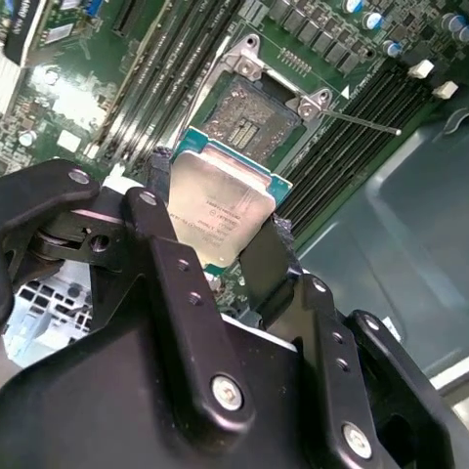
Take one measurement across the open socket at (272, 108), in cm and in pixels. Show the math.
True size ≈ 7.7 cm
Edges: (206, 75), (314, 130)
Size in the image = √((314 - 206)² + (130 - 75)²) = 121 px
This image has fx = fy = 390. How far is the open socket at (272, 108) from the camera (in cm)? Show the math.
Distance = focal length · true size / size in the image = 390 · 7.7 / 121 = 24.8 cm
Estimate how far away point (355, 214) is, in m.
0.262
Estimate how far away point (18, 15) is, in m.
0.161
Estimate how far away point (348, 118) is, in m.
0.241
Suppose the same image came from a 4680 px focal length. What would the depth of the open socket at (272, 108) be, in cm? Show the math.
Distance = focal length · true size / size in the image = 4680 · 7.7 / 121 = 297.8 cm
